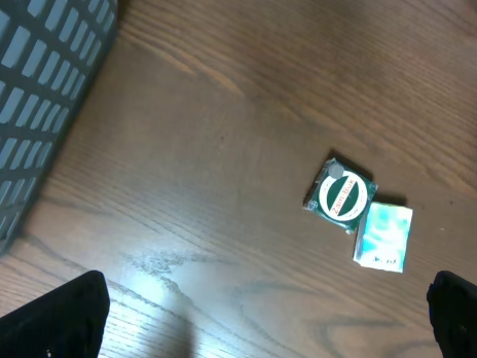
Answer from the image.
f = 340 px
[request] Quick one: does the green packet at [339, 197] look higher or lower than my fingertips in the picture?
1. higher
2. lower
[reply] 1
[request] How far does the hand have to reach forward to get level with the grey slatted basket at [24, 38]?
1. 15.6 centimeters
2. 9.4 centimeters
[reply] 1
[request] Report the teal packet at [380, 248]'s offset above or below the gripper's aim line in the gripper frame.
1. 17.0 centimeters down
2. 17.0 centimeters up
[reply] 1
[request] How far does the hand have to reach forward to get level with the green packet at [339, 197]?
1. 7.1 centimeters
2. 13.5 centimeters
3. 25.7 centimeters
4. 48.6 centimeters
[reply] 3
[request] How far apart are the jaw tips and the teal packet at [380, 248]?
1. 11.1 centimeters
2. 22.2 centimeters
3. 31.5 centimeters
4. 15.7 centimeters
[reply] 3
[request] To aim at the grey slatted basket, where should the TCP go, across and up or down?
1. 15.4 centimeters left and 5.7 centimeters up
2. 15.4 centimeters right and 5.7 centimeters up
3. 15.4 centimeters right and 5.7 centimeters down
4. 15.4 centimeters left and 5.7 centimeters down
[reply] 1
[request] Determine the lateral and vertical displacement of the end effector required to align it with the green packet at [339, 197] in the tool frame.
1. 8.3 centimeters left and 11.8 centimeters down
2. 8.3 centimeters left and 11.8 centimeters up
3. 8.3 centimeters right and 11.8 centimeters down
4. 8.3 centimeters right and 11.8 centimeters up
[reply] 3
